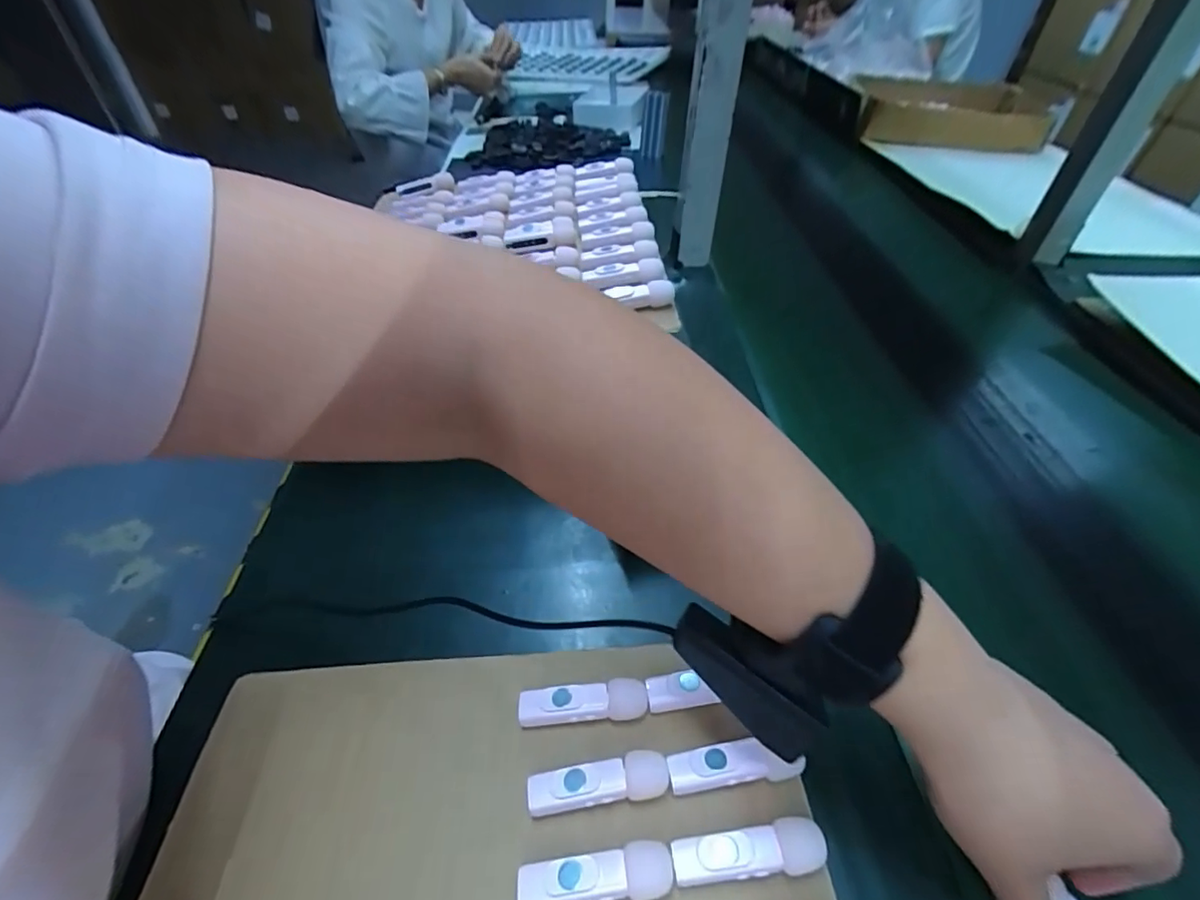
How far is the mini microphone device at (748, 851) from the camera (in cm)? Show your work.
Endpoints: (672, 866), (825, 841)
Physical size: about 6.6 cm
Apparent size = sqrt((825 - 672)^2 + (866 - 841)^2) = 155 px
Focal length: about 530 px
Distance from the camera = focal length * physical size / apparent size = 530 * 6.6 / 155 = 22.6 cm
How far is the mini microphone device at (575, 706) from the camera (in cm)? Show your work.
Endpoints: (517, 708), (648, 698)
Physical size: about 6.7 cm
Apparent size = sqrt((648 - 517)^2 + (708 - 698)^2) = 131 px
Distance from the camera = focal length * physical size / apparent size = 530 * 6.7 / 131 = 27.1 cm
